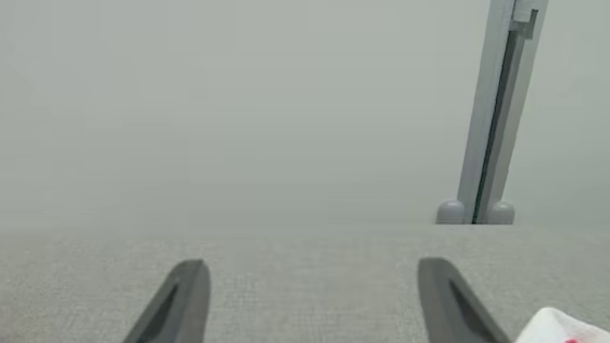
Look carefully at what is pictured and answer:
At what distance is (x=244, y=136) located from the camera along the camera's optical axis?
0.738m

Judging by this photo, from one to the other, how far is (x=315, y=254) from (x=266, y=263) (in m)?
0.038

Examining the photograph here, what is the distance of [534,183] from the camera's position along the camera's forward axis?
76.5 cm

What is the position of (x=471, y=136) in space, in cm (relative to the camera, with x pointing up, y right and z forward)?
(4.9, 23.3, 74.1)

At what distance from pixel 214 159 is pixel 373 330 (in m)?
0.492

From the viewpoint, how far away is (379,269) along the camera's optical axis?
0.370 metres

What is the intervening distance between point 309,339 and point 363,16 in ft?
1.581

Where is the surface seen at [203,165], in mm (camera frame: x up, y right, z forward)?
(8, -141, 755)

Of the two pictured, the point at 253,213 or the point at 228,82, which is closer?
the point at 228,82

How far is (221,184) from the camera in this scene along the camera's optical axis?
0.768m

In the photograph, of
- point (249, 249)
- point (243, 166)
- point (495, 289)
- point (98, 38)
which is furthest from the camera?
point (243, 166)

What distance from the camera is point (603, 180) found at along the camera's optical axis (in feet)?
2.489

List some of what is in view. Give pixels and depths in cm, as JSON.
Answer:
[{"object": "back wall", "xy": [69, 41], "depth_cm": 69.0}, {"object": "post", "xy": [508, 41], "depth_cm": 70.5}]

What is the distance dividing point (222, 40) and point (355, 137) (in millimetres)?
214

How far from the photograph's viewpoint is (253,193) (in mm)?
772

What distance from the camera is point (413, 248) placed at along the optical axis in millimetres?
400

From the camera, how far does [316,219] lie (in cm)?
78.0

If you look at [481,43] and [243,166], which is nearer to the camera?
[481,43]
